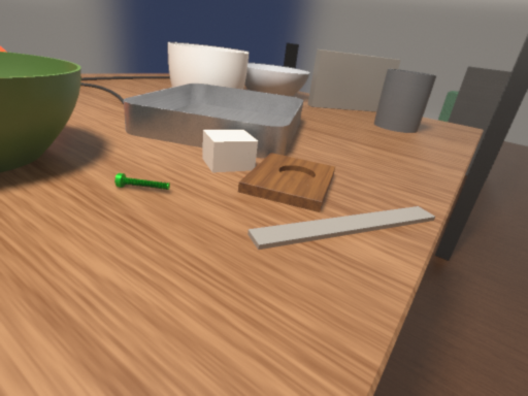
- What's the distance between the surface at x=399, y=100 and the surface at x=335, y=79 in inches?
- 7 in.
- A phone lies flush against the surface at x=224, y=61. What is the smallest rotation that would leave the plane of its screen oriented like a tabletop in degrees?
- 89 deg.
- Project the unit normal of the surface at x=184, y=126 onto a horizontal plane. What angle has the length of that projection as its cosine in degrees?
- 0 deg.
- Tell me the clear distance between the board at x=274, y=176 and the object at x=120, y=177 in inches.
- 2 in.
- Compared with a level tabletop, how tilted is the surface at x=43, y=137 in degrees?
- 55 deg.
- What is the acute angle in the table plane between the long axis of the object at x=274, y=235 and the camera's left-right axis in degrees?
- 24 deg.
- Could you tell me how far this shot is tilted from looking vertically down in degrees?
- 64 deg.
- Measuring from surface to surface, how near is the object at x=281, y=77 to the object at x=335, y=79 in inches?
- 1 in.
